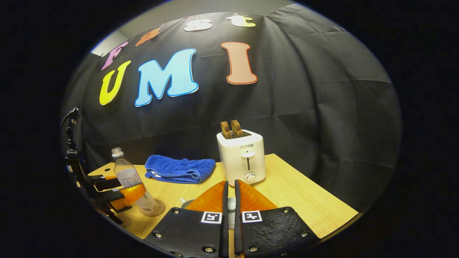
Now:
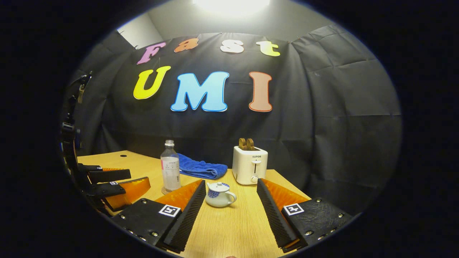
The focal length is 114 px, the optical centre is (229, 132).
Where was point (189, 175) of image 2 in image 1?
[169, 182]
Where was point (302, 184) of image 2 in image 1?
[311, 168]
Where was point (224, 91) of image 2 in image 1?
[192, 68]
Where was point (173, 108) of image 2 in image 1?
[137, 103]
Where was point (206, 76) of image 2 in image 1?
[169, 58]
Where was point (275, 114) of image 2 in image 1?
[262, 85]
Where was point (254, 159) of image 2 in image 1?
[244, 151]
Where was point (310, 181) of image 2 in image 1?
[322, 164]
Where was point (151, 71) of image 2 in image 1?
[113, 71]
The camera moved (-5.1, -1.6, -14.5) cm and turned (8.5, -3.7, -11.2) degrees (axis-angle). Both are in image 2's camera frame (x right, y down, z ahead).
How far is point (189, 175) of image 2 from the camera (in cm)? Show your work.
Match in image 1: (169, 182)
Lens distortion: too large to triangulate
Depth by eye ≈ 47.0 cm
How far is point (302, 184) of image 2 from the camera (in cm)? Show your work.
Match in image 1: (311, 168)
Lens distortion: too large to triangulate
Depth by eye ≈ 51.2 cm
